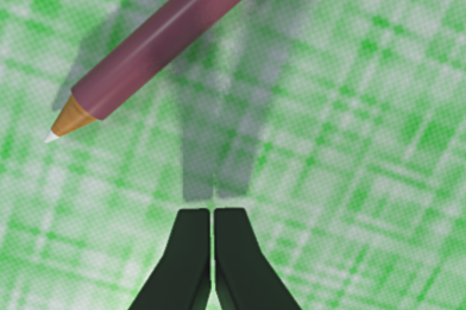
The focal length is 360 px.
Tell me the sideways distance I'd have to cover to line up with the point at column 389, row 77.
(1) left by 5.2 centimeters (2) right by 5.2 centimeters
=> 2
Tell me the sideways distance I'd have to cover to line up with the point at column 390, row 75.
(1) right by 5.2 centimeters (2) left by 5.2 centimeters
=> 1
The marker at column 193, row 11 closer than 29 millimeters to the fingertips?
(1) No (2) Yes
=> 1
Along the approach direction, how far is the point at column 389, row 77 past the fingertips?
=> 1.3 centimeters
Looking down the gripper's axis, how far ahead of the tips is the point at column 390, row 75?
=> 1.3 centimeters
